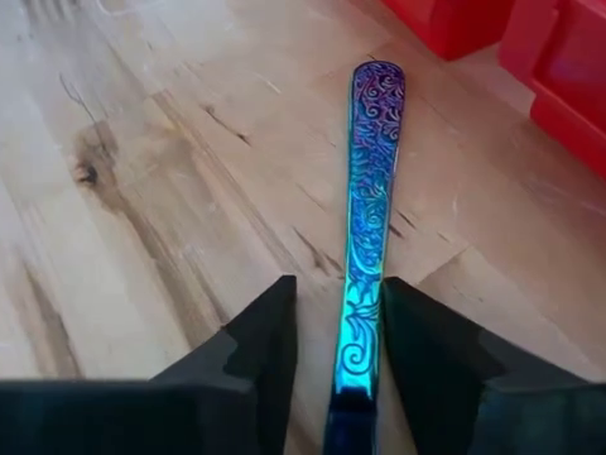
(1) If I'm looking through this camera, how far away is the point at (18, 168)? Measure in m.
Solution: ~0.134 m
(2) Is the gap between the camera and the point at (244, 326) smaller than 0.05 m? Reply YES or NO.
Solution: NO
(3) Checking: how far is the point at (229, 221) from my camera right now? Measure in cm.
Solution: ~12.2 cm
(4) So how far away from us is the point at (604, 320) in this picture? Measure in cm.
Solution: ~10.5 cm
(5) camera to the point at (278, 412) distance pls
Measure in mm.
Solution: ~73 mm
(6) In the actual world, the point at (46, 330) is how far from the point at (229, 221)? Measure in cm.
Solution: ~5.6 cm
